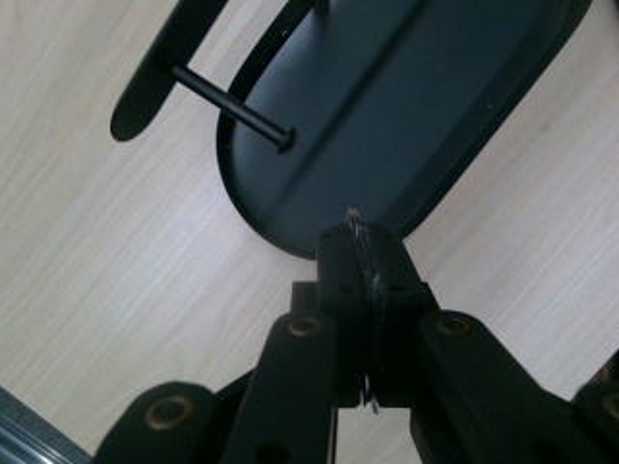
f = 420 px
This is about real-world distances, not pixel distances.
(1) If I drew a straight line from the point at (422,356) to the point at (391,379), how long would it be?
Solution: ~14 millimetres.
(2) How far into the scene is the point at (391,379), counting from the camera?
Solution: ~82 millimetres.
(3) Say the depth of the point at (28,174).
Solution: ~304 millimetres.
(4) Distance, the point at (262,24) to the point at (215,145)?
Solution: ~92 millimetres.
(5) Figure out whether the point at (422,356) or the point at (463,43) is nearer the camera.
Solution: The point at (422,356).
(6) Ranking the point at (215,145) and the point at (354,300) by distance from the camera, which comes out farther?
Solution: The point at (215,145).
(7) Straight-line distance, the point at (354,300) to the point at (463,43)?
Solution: ~266 millimetres.
